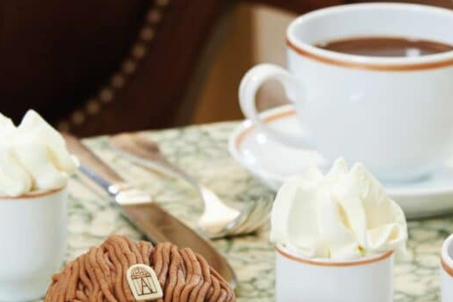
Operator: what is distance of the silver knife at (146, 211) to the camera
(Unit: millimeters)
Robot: 1098 mm
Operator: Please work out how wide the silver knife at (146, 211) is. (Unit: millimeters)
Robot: 17 mm
